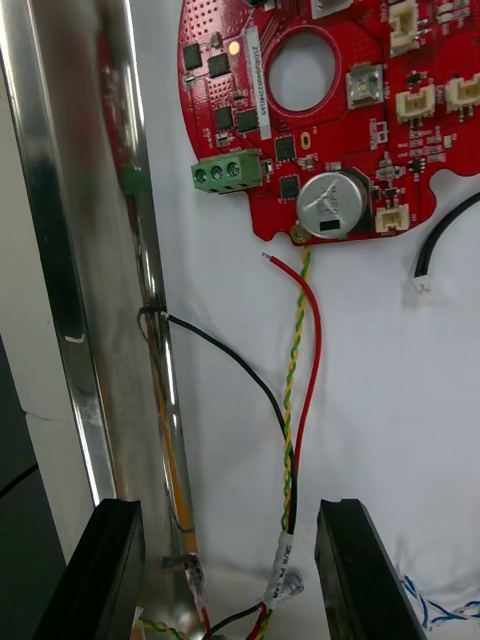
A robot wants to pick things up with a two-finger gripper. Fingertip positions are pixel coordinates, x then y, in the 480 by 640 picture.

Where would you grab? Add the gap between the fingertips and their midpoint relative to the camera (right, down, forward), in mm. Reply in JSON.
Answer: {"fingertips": [[224, 113], [244, 226]], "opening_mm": 32, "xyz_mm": [1, -44, 117]}

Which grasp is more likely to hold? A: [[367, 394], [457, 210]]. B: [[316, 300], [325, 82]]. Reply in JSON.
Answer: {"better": "B", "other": "misses"}

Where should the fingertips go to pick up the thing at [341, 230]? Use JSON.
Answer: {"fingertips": [[271, 197], [411, 206]]}

